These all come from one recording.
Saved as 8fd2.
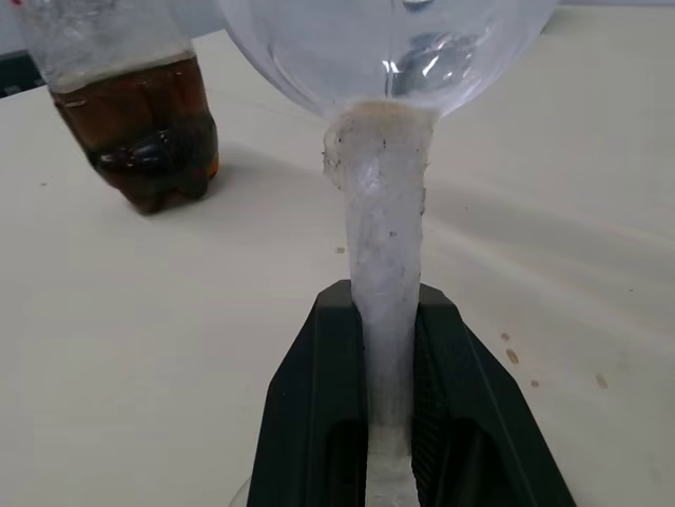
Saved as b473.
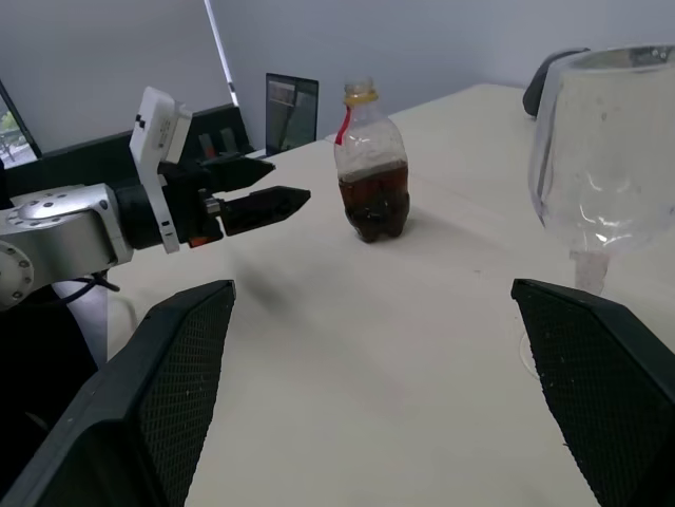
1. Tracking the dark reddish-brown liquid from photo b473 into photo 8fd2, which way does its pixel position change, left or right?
Left.
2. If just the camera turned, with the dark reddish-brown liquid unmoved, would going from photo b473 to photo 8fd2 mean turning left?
No.
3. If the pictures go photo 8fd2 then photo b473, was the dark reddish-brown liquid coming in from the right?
No.
